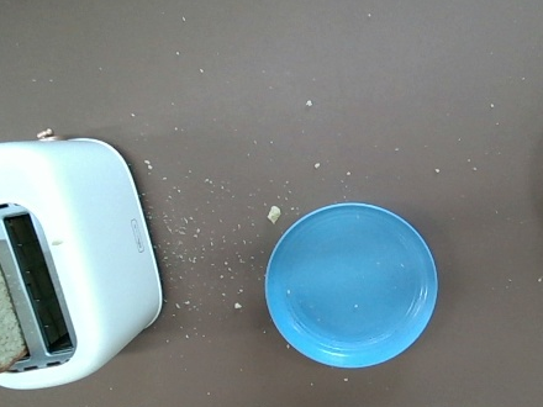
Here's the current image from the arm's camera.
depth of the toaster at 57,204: 40.2 cm
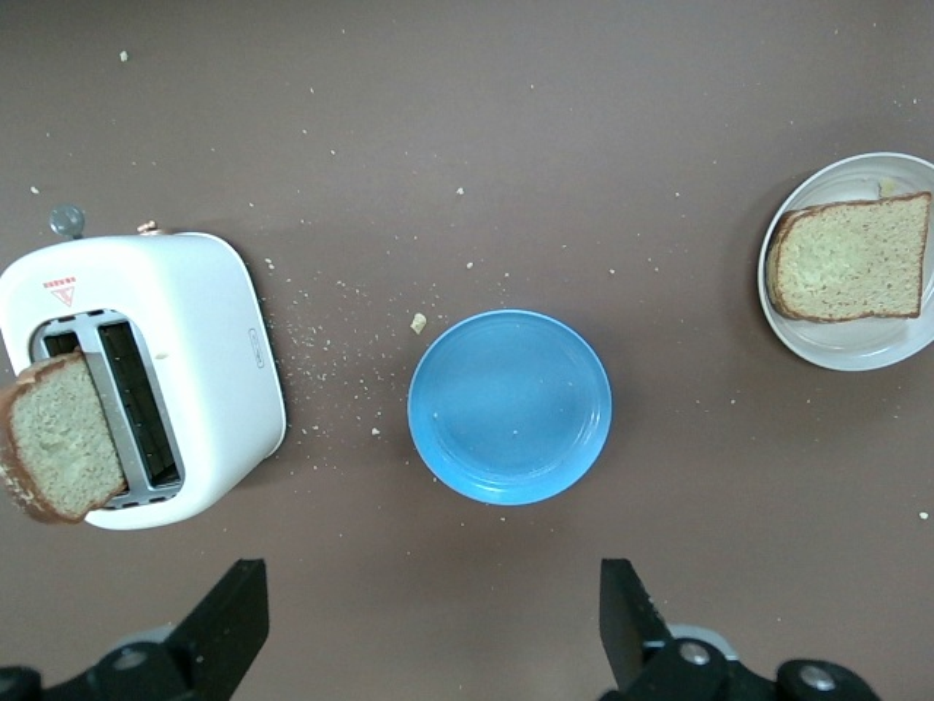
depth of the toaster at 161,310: 40.0 cm
